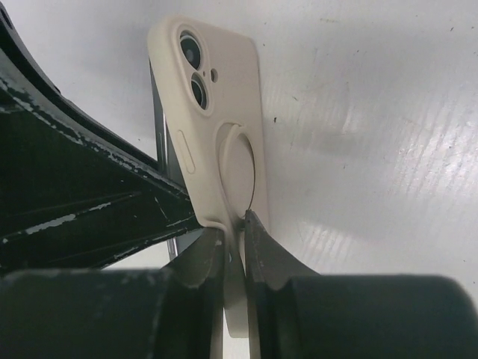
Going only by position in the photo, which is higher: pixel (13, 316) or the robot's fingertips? the robot's fingertips
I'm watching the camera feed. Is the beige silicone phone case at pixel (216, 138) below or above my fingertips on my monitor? above
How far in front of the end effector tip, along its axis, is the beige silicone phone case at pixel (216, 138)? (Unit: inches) 0.5in
